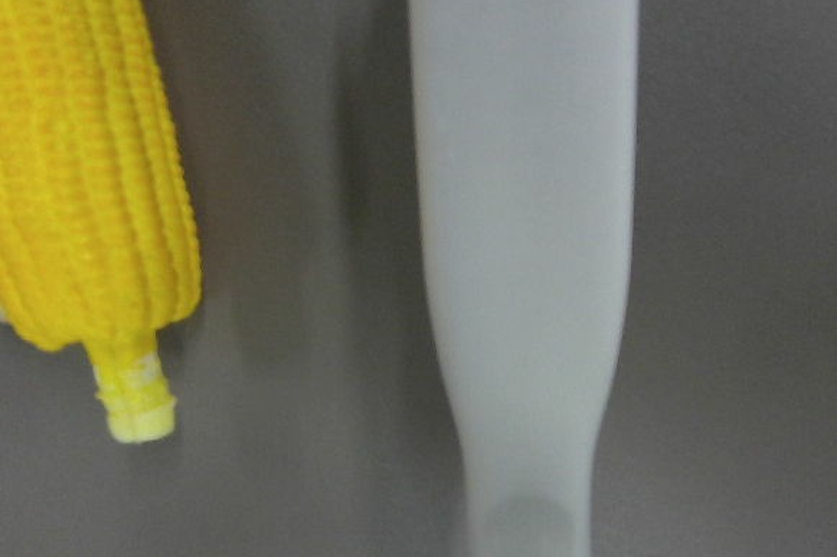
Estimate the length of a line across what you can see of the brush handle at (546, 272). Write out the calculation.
True size ≈ 4.4 cm
Edges: (425, 272), (630, 272)
Apparent size = 630 - 425 = 205 px
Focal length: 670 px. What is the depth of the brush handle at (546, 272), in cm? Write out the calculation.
Depth = focal length * true size / apparent size = 670 * 4.4 / 205 = 14.4 cm
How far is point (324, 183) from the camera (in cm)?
20.4
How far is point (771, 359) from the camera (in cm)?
20.7
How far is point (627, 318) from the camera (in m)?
0.207
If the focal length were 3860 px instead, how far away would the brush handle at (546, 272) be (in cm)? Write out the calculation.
Depth = focal length * true size / apparent size = 3860 * 4.4 / 205 = 82.8 cm
